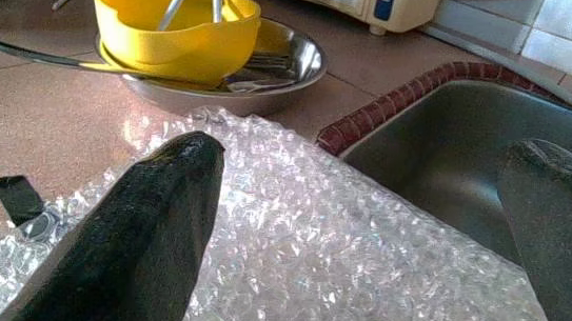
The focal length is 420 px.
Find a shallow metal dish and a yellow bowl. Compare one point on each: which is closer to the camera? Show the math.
Shallow metal dish: at (276, 39), depth ≈ 35.6 cm
Yellow bowl: at (197, 49), depth ≈ 24.9 cm
Comparison: 24.9 < 35.6
Closer: yellow bowl
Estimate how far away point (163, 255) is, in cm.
6.7
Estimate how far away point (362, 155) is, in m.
0.32
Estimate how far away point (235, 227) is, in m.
0.17
